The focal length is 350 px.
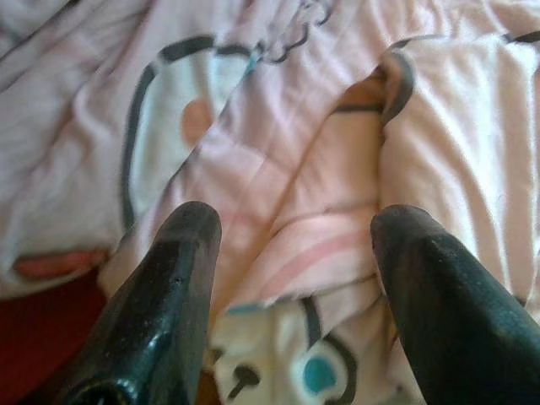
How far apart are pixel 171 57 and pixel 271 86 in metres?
0.091

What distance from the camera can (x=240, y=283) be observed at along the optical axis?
9.26 inches

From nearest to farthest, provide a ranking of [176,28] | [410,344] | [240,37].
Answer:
[410,344] < [176,28] < [240,37]

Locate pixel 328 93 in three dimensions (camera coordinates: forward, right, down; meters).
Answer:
(0.300, 0.049, -0.095)

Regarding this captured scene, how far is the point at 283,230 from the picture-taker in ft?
0.788

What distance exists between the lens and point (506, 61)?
251 millimetres

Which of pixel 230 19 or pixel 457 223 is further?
pixel 230 19

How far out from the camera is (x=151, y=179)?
244 mm

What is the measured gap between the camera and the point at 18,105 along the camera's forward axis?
8.11 inches

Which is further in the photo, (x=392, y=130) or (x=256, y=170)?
(x=256, y=170)

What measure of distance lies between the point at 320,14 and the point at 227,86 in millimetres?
138

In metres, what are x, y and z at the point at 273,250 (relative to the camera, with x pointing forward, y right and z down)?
(0.234, 0.001, 0.033)

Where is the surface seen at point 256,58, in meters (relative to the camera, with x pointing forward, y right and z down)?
(0.289, -0.014, -0.120)

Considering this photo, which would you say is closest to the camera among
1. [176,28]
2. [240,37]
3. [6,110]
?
[6,110]

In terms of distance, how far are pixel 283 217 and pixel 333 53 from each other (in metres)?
0.170

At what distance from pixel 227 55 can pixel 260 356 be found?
8.65 inches

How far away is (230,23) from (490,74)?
0.196m

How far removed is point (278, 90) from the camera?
295 millimetres

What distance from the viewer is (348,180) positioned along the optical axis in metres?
0.249

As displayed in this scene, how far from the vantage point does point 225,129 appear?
0.278m

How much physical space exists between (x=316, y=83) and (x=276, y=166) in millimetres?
89

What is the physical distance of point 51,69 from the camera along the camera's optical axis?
212mm

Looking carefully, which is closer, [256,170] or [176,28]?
[176,28]
